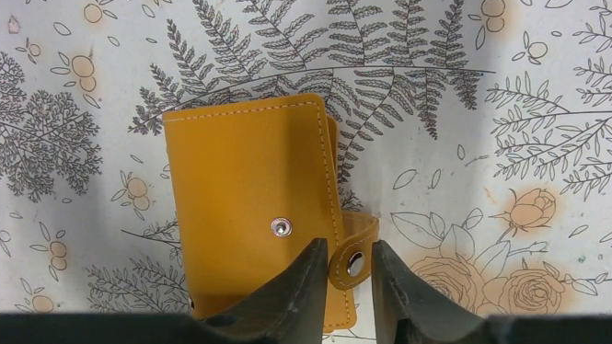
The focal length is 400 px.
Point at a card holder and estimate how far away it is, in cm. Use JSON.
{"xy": [253, 147], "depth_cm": 15.4}
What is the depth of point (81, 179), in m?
0.20
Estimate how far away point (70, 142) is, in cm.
19.1
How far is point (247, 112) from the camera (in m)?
0.15
